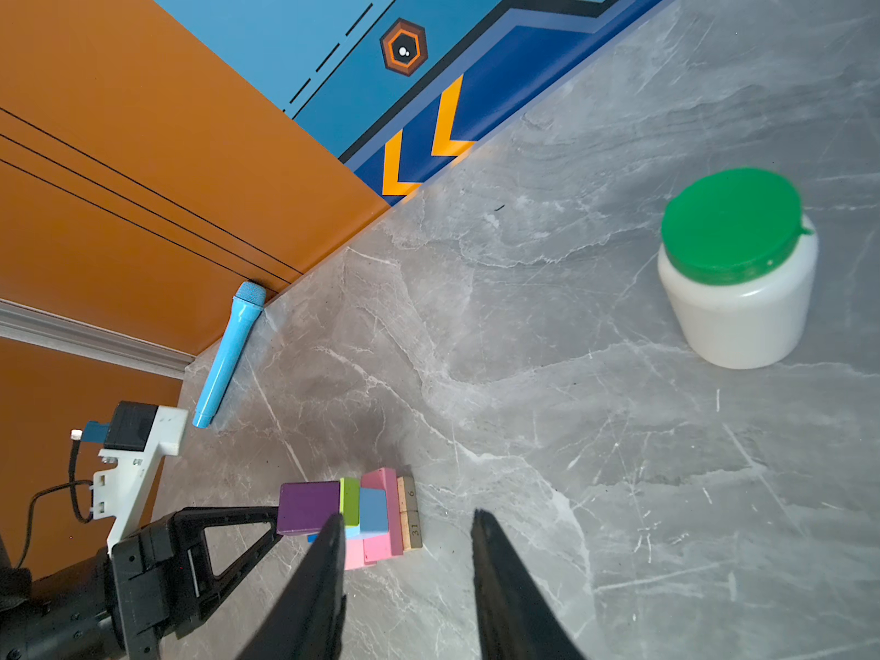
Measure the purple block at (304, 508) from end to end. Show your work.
Actual span: about 4.2 cm
Endpoints: (279, 508), (339, 508)
Apparent span = 339 - 279 = 60 px
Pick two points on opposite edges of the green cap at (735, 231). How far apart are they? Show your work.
Actual span: about 4.0 cm
Endpoints: (718, 172), (749, 280)
Apparent span = sqrt((749 - 718)^2 + (280 - 172)^2) = 112 px
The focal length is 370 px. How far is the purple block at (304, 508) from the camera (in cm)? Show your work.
Depth = focal length * actual span / apparent span = 370 * 4.2 / 60 = 25.9 cm
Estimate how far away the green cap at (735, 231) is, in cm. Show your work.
Depth = focal length * actual span / apparent span = 370 * 4.0 / 112 = 13.2 cm
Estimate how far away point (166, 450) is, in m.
0.27
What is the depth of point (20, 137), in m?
0.40
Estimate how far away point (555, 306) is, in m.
0.28
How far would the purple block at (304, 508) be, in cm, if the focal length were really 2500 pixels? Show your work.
Depth = focal length * actual span / apparent span = 2500 * 4.2 / 60 = 175.0 cm
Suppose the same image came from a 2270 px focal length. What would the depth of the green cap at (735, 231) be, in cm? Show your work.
Depth = focal length * actual span / apparent span = 2270 * 4.0 / 112 = 81.1 cm
